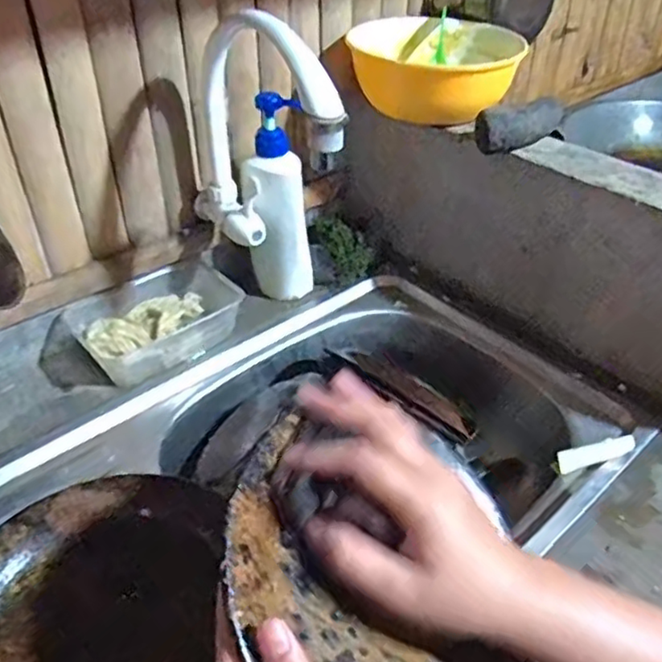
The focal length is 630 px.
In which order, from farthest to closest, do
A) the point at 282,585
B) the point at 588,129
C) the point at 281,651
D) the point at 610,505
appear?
the point at 588,129 > the point at 610,505 > the point at 282,585 > the point at 281,651

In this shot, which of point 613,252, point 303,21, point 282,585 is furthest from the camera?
point 303,21

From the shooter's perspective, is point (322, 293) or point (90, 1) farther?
point (322, 293)

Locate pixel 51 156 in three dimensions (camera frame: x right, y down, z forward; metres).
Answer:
(-0.269, -0.169, 0.621)

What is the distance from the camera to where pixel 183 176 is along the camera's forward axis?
71.5 cm

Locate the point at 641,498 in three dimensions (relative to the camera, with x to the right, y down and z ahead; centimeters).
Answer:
(27.8, 15.0, 56.0)

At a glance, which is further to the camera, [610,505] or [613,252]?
[613,252]

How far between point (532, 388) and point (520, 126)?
0.29 m

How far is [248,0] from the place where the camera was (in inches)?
26.49

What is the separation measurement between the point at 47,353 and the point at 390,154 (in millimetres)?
472

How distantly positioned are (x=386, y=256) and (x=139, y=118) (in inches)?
14.65

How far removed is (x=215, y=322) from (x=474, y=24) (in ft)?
1.64

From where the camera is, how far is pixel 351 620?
32.3 centimetres

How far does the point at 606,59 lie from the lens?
1265mm

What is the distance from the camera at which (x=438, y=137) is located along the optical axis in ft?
2.45

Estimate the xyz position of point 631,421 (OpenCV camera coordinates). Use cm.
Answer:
(30.6, 9.3, 63.7)

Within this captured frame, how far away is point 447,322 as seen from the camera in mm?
768

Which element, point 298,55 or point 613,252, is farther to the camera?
point 613,252

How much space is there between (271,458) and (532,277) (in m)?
0.49

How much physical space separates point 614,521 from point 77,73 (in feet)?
2.07

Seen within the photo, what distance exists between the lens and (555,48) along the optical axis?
1100 millimetres

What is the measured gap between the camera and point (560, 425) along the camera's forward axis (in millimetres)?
663

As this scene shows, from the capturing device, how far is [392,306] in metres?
0.81
